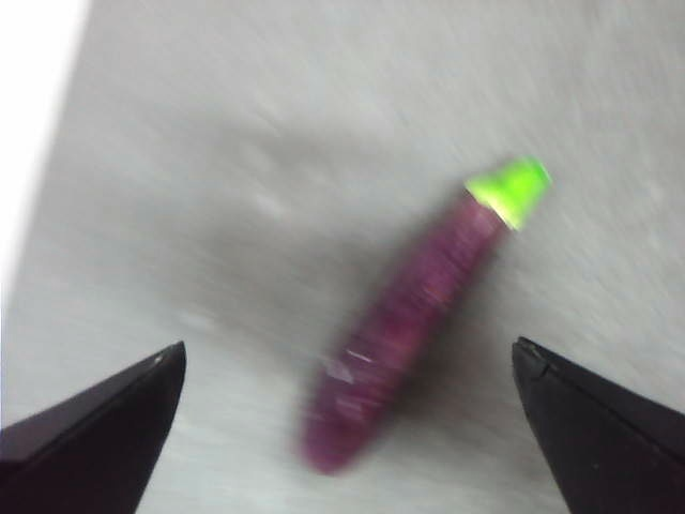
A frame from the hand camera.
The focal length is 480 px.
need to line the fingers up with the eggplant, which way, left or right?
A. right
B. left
A. right
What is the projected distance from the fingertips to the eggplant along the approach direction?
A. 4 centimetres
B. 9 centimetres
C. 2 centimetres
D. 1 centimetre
B. 9 centimetres
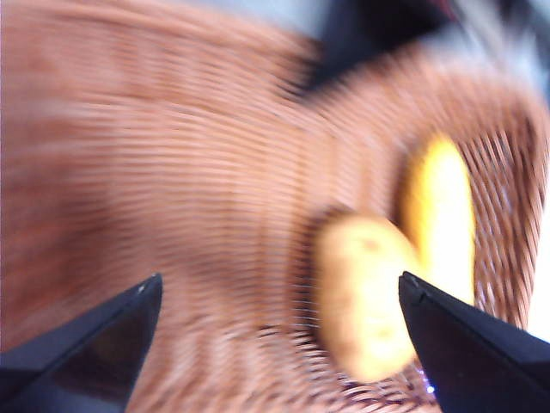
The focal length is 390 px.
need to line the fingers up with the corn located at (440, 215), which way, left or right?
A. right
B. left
A. right
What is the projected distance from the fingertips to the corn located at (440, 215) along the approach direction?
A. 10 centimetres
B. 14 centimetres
A. 10 centimetres
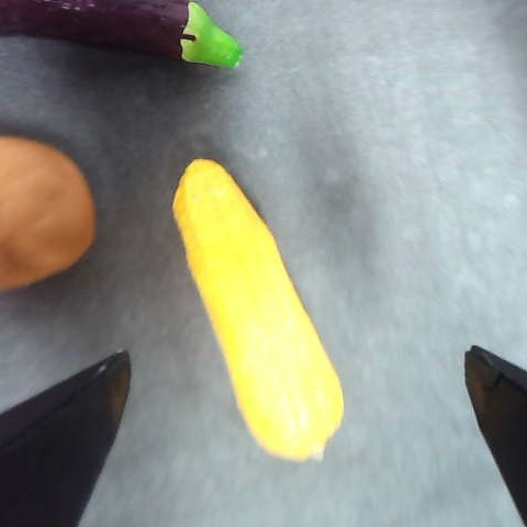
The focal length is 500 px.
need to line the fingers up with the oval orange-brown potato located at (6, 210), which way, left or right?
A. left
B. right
A. left
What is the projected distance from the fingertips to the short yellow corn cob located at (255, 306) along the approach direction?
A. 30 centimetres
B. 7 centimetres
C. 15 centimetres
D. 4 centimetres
B. 7 centimetres
